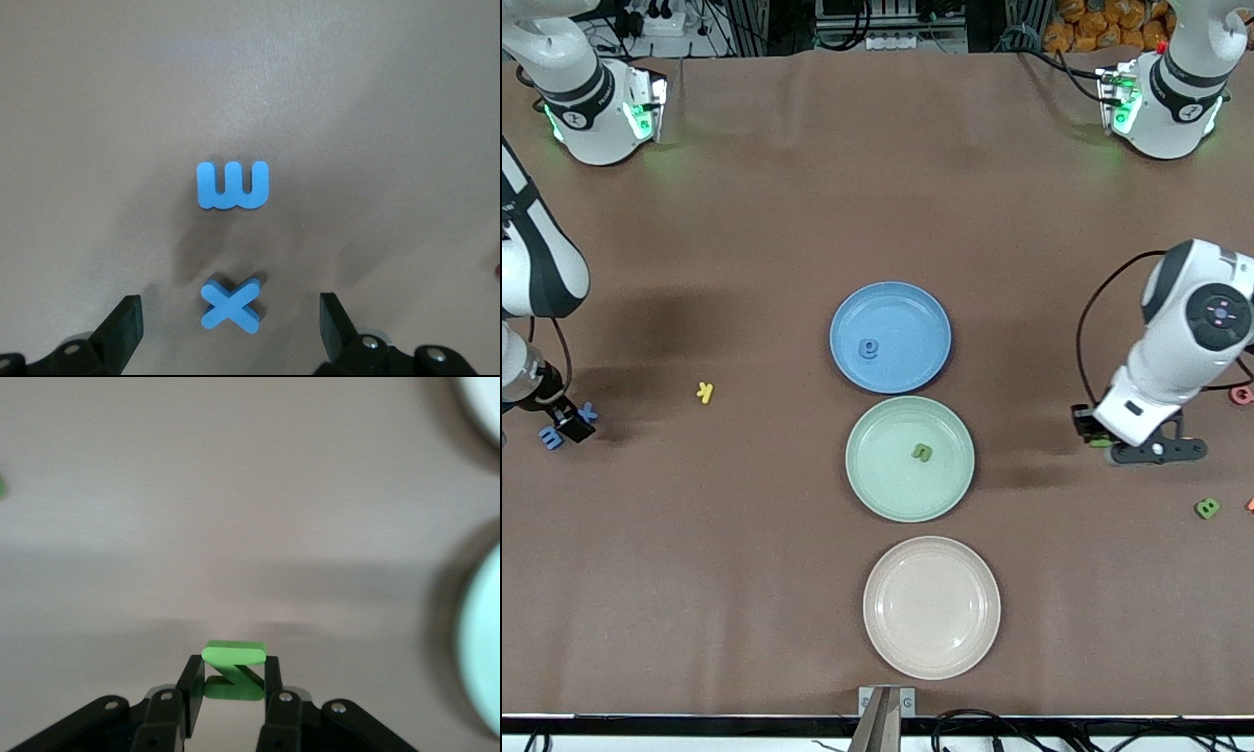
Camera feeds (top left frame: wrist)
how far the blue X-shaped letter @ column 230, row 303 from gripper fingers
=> 4 mm
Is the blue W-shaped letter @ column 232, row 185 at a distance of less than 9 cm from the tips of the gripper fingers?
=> yes
